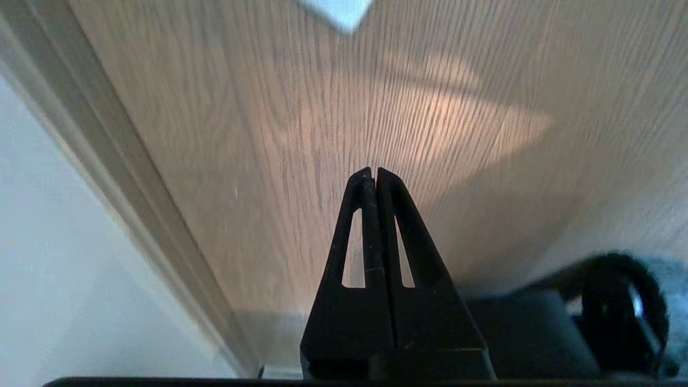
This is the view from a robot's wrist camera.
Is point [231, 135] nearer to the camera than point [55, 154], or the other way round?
Point [55, 154]

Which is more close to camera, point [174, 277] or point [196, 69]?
Point [196, 69]

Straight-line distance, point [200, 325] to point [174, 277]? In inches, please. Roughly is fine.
6 inches

